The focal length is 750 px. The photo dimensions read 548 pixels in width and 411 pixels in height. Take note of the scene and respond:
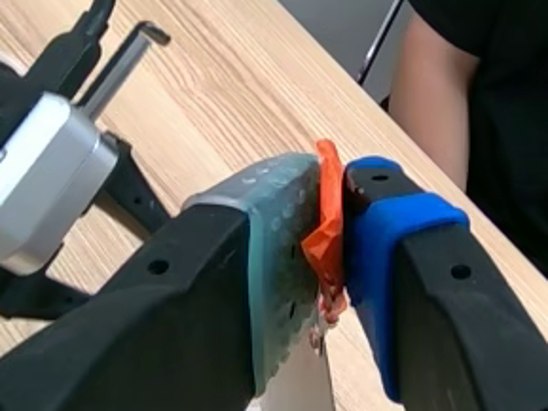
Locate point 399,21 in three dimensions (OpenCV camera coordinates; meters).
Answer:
(0.153, -0.227, 0.896)

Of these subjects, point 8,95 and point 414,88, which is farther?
point 414,88

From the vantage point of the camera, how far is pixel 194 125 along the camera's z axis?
558 millimetres

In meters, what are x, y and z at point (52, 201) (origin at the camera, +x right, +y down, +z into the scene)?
(-0.058, -0.001, 0.212)

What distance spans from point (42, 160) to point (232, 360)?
0.395ft

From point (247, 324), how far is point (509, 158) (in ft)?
2.054

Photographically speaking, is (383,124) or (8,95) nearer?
(8,95)

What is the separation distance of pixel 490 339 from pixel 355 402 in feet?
1.302

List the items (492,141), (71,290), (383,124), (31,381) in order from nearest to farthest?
(31,381) < (71,290) < (383,124) < (492,141)

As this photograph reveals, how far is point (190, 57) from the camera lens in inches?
23.58

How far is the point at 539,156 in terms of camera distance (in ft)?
2.210

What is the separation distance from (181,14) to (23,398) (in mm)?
585

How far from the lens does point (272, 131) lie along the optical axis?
0.573m

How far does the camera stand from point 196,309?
0.297ft

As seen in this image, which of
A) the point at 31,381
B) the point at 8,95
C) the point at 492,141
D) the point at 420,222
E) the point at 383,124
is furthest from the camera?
the point at 492,141

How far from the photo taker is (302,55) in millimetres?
632

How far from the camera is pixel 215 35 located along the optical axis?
2.037 ft

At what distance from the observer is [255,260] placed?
4.15 inches

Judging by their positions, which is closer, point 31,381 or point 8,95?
point 31,381

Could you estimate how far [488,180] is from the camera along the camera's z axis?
718 millimetres

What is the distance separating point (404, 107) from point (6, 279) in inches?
20.55

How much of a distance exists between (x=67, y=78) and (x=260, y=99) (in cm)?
38.0

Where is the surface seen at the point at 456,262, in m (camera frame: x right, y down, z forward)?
(0.023, 0.007, 0.091)
